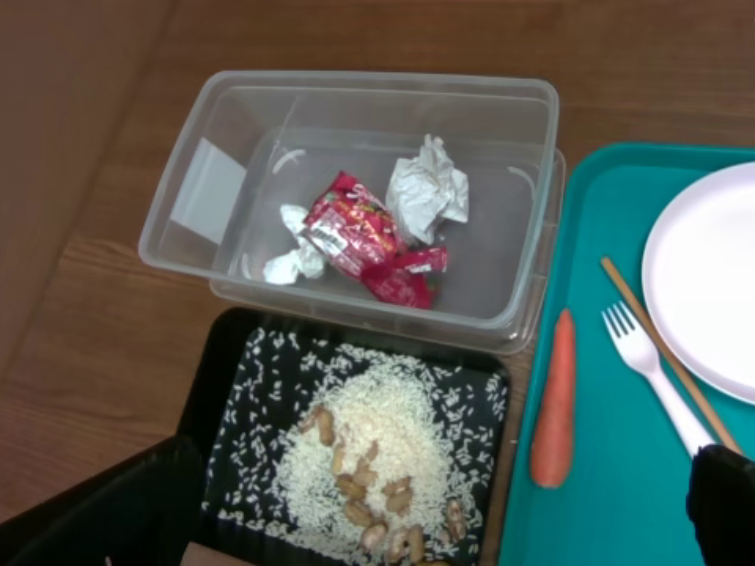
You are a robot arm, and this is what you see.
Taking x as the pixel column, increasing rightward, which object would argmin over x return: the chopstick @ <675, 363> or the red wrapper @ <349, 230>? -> The red wrapper.
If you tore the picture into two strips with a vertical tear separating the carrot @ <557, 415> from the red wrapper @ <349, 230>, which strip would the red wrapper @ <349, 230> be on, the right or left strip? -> Left.
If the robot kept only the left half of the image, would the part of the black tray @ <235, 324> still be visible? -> Yes.
